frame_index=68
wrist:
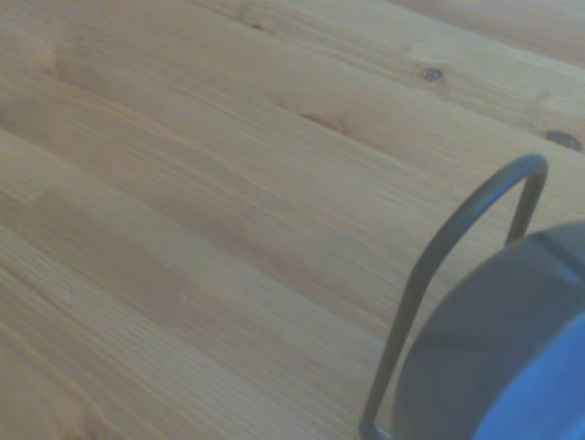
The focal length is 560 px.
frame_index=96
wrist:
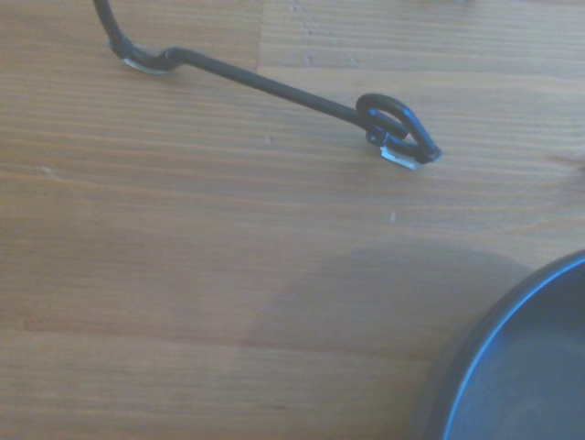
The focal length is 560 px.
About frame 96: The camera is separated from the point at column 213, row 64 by 8.3 in.
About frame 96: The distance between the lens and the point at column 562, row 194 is 8.2 in.
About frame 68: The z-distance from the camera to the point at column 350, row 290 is 10.3 in.
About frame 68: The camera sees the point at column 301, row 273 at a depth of 10.6 in.
